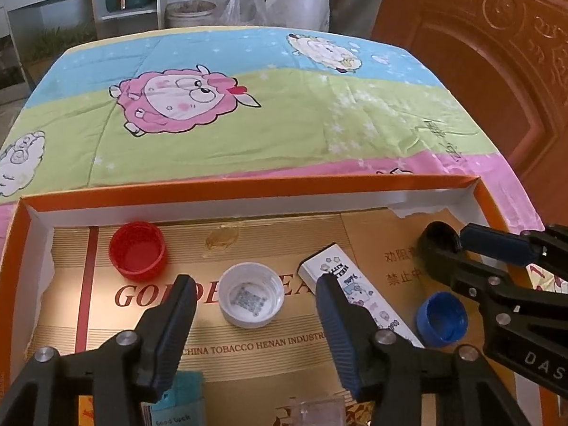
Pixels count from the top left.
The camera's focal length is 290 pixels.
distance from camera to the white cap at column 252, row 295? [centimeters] 13.5 centimeters
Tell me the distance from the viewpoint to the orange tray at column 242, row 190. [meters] 0.148 meters
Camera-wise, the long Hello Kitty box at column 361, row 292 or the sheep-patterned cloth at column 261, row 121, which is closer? The long Hello Kitty box
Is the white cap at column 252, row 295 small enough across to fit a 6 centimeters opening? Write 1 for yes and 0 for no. 1
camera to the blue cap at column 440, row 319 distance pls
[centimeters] 12.9 centimeters
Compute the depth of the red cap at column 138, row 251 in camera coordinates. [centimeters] 14.4 centimeters
